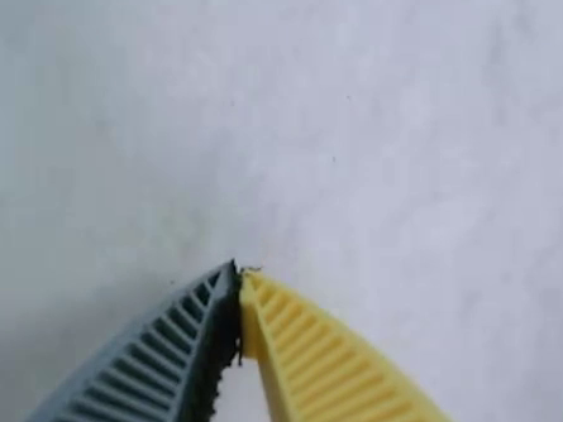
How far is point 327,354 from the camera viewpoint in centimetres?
9.9

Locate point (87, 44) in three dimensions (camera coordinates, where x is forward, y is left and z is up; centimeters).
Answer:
(15.3, 5.2, 4.5)

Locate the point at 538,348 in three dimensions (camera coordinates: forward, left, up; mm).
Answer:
(141, -63, -33)

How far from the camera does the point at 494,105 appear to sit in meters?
0.149

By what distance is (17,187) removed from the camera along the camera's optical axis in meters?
0.146

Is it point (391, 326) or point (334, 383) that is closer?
point (334, 383)

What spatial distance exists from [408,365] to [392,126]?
6.0cm

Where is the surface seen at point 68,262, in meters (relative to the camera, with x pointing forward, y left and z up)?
(0.144, 0.053, -0.013)

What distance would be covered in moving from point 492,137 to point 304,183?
0.166 feet

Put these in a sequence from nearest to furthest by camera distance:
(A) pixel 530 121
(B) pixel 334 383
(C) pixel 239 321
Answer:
(B) pixel 334 383 → (C) pixel 239 321 → (A) pixel 530 121

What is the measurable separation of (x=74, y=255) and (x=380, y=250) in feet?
0.253

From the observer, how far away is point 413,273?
144 millimetres

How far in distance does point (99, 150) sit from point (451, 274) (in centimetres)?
9.5

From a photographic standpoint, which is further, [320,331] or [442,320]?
[442,320]

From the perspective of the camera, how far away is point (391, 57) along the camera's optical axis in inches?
5.96

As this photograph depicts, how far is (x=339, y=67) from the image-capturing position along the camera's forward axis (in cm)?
15.1

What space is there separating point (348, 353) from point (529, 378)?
0.066 metres

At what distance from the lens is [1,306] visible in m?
0.142

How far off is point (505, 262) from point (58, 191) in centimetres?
11.4

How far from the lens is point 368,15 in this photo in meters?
0.153

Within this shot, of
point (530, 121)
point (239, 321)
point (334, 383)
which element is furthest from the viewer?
point (530, 121)

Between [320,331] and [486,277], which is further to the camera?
[486,277]

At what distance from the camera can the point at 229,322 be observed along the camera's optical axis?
0.384 ft
